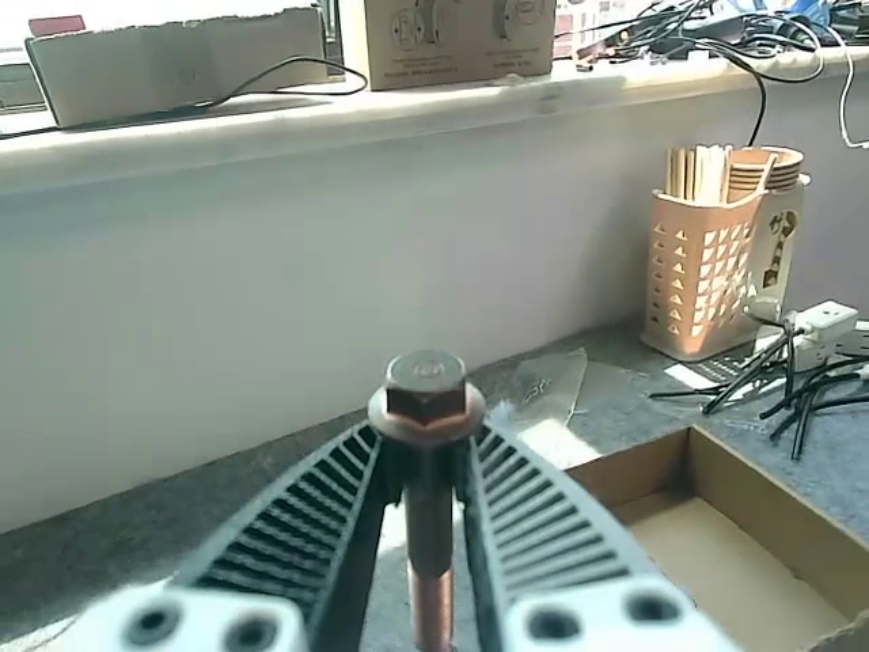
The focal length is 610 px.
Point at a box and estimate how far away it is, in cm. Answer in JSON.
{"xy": [405, 44], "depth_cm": 50.2}
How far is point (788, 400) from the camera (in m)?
0.517
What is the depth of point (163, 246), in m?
0.433
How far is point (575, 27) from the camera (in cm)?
66.8
